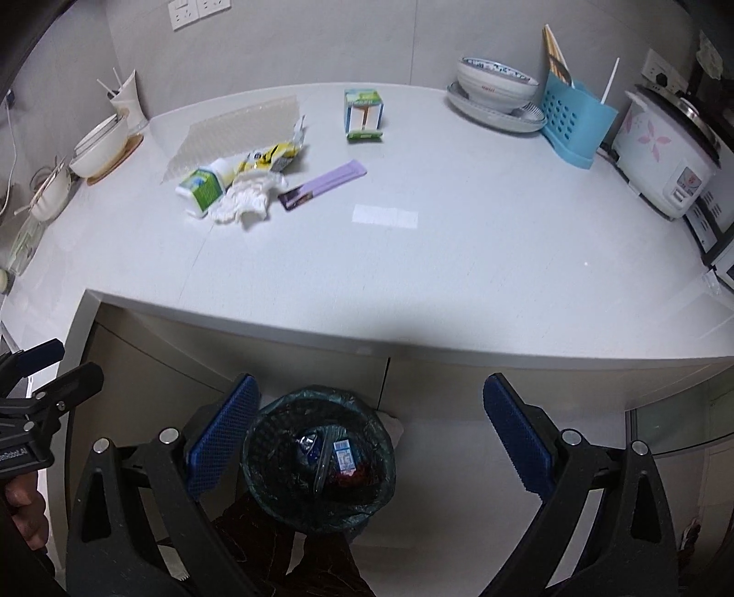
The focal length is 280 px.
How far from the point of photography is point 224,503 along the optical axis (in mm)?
637

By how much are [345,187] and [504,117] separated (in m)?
0.29

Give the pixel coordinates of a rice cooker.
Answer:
(665, 156)

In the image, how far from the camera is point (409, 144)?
33.9 cm

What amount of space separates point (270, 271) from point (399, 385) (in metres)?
0.27

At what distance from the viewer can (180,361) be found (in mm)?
496

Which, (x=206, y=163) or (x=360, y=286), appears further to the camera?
(x=206, y=163)

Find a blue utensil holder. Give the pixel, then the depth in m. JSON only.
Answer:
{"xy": [576, 124], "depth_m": 0.300}

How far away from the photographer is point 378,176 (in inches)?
11.87

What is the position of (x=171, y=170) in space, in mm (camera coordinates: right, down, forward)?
(-323, -207, 332)

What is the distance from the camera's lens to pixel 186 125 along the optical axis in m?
0.42

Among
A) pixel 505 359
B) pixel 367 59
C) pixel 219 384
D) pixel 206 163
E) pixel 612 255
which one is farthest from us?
pixel 219 384

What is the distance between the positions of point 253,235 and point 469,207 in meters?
0.23

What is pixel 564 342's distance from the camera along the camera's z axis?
0.684 ft

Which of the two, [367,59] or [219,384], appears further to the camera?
[219,384]

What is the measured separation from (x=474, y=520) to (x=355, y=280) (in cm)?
102.7

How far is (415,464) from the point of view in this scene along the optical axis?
846 millimetres

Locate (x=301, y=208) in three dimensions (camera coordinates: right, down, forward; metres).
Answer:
(-0.075, -0.094, 0.275)

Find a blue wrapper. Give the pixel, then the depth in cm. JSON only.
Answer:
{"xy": [310, 444], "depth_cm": 62.7}

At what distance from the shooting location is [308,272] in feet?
0.78
